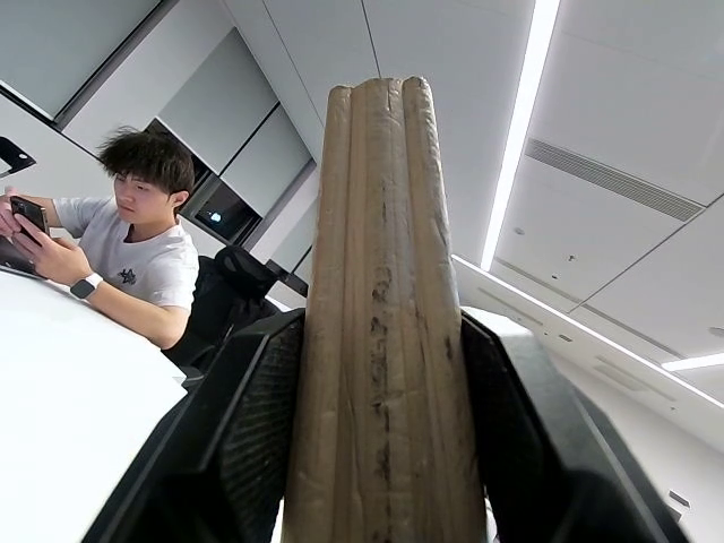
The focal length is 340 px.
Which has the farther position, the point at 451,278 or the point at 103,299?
the point at 103,299

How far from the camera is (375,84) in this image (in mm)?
124

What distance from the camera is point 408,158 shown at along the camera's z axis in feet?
0.367

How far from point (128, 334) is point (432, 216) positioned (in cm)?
93.1

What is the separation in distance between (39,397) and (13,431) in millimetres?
81

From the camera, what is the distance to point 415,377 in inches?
2.96

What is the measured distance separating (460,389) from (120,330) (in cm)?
94.1

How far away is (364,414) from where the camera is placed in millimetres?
73

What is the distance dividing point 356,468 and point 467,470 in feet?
0.073

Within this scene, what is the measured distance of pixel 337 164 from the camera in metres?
0.113

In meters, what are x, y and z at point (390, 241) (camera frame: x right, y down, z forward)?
(0.005, -0.014, 0.092)

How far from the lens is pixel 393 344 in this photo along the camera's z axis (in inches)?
3.10

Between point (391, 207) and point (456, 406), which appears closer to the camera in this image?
point (456, 406)

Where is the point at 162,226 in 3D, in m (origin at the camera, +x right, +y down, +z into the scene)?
(-0.605, -0.193, 0.984)

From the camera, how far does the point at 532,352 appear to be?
0.064 m

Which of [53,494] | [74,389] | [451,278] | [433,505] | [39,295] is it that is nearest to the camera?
[433,505]

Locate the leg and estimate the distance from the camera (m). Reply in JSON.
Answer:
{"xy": [378, 338], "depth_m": 0.080}

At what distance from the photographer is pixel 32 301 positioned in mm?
657
